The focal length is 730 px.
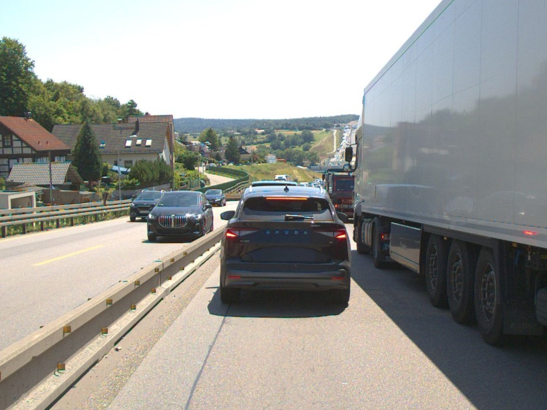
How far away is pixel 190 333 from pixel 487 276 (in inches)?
132

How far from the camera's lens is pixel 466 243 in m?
8.75

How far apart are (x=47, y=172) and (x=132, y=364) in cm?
7737

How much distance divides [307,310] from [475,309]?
2315mm

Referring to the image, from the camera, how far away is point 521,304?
663 centimetres

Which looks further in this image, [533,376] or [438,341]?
[438,341]

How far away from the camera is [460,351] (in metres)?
7.23

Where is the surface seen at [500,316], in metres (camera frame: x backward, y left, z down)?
(-7.45, -2.32, 1.08)

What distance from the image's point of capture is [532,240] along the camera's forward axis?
6.28 m

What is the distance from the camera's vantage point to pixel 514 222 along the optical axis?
6.76 meters

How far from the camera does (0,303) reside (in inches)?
417

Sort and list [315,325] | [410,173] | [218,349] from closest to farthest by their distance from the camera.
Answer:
[218,349] < [315,325] < [410,173]

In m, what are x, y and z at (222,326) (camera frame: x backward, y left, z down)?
(-8.95, 0.62, 1.41)

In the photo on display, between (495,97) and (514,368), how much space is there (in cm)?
259

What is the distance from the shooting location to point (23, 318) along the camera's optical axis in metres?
9.34

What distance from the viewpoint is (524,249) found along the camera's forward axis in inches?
264

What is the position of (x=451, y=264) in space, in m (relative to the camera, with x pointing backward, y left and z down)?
(-9.44, -2.30, 0.73)

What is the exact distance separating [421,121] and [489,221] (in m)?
3.71

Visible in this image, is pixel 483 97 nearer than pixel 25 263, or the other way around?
pixel 483 97

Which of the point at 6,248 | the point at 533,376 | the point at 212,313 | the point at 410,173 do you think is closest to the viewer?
the point at 533,376

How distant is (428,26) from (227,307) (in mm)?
4853

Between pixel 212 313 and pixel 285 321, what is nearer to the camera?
pixel 285 321

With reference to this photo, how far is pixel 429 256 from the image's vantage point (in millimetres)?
10456
